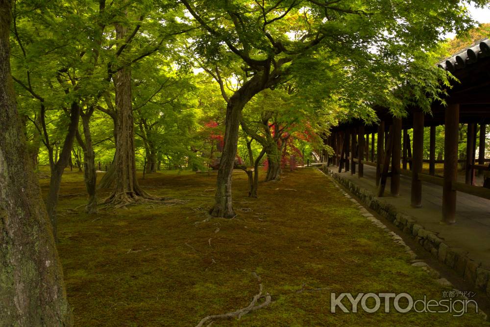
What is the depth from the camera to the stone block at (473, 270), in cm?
474.0
